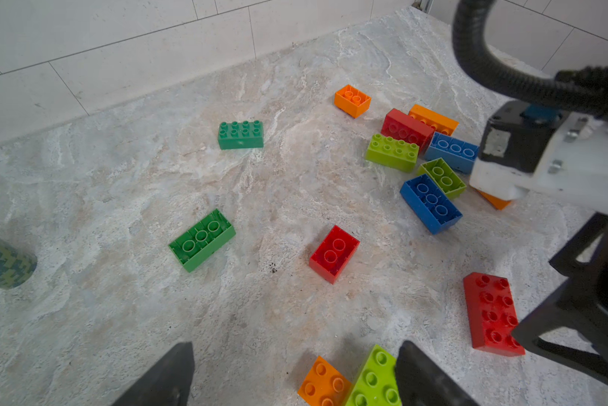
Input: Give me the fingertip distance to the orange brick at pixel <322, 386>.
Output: Right now, the orange brick at pixel <322, 386> is 13.6 cm from the gripper tips.
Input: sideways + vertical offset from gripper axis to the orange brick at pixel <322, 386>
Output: The in-plane displacement from the gripper axis to the orange brick at pixel <322, 386> amounts to 2.2 cm to the right and 12.2 cm down.
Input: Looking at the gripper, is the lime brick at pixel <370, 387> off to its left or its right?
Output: To line up with the lime brick at pixel <370, 387>, the gripper must shift right.
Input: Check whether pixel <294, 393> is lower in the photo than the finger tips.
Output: Yes.
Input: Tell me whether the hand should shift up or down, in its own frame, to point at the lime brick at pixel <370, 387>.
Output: In gripper coordinates, the vertical direction toward the lime brick at pixel <370, 387> is down.
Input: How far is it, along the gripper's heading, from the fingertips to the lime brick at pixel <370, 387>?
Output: The lime brick at pixel <370, 387> lies ahead of the gripper tips, along the gripper axis, by 4.5 cm.
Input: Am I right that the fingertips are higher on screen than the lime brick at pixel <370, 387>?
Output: Yes.
